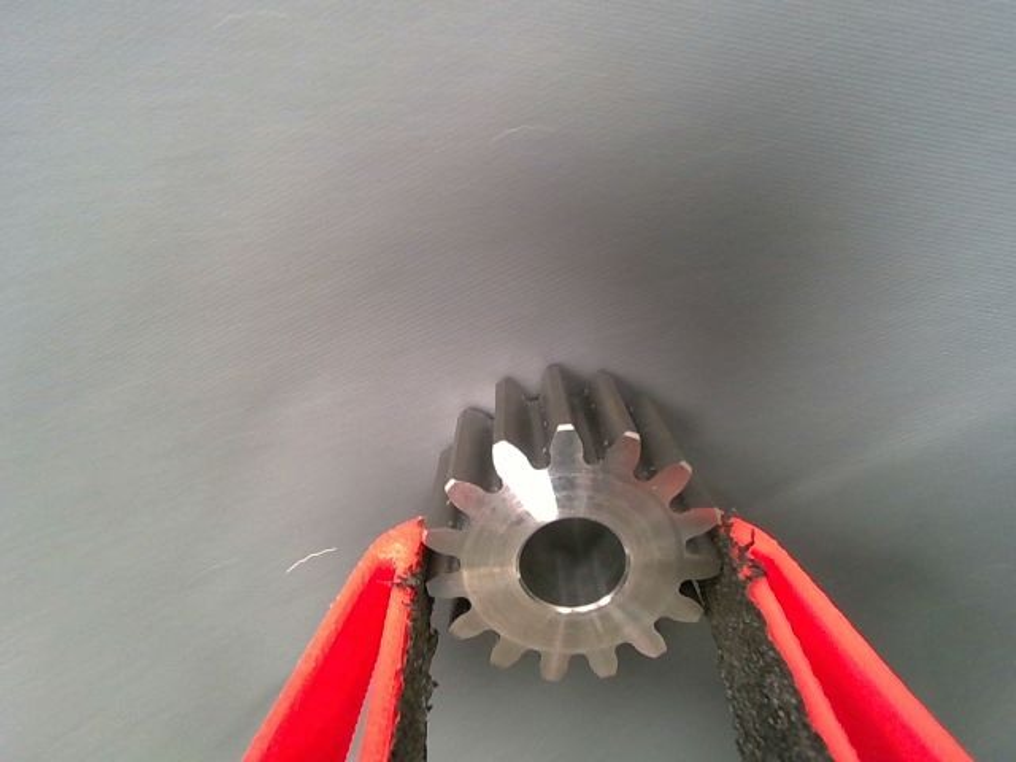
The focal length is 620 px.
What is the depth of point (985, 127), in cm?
8.9
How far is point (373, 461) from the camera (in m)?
0.11
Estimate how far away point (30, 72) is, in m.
0.09
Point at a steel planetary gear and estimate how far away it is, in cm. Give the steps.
Location: (569, 543)
Edge pixels: (540, 664), (618, 390)
Span in pixels = sqrt((618 - 540)**2 + (664 - 390)**2) = 285 px
Actual span ~ 4.2 cm
Distance = focal length * actual span / span in pixels = 620 * 4.2 / 285 = 9.1 cm
